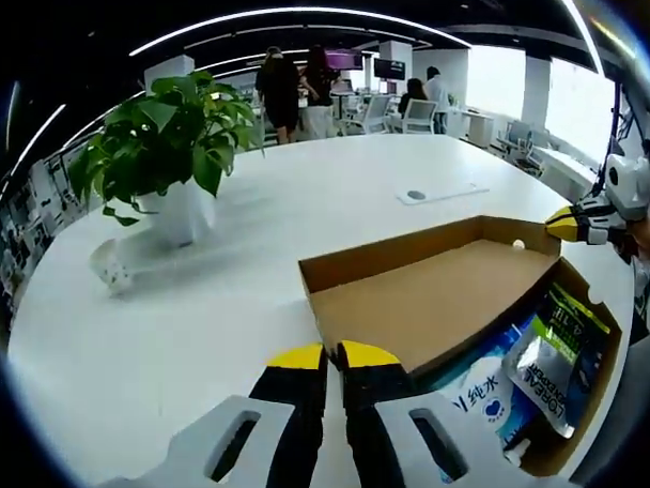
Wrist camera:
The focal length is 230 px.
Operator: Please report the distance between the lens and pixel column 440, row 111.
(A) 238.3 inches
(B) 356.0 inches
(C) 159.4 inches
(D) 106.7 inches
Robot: D
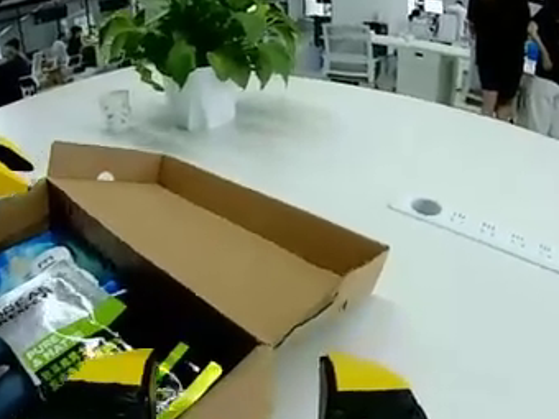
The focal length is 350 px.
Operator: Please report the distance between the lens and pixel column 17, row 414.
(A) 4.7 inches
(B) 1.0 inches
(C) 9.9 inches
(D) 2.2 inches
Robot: A
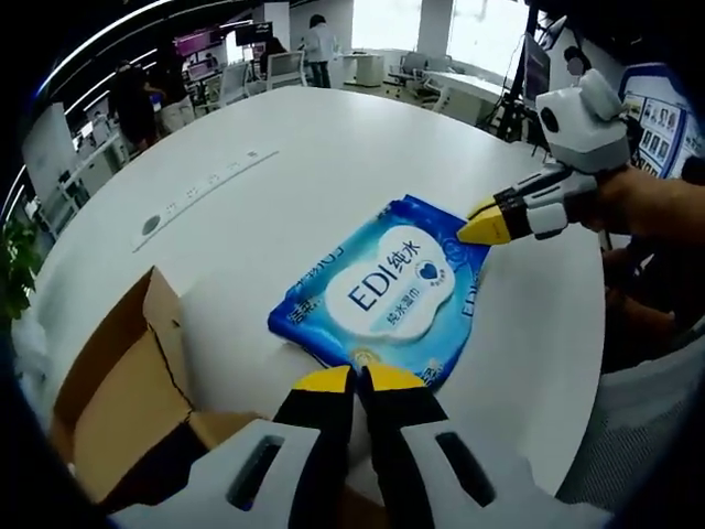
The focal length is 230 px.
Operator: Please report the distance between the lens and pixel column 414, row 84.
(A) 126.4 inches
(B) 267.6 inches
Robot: A
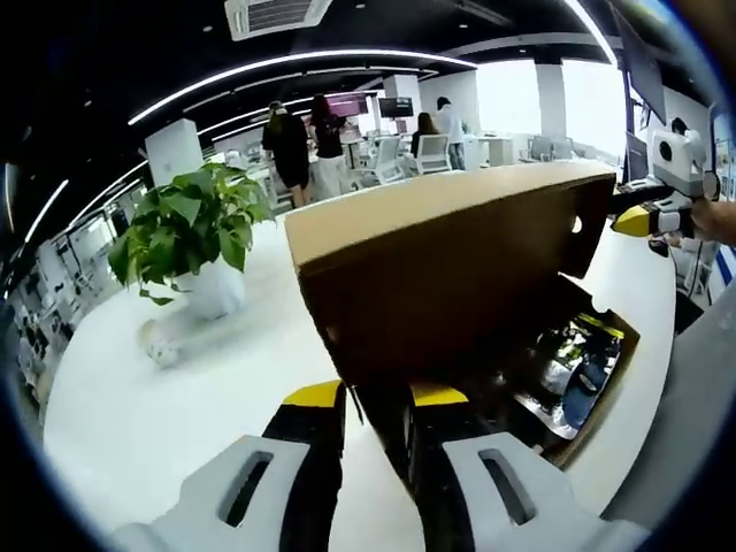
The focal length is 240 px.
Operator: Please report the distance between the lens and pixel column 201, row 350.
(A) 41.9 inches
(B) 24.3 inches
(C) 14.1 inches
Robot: C
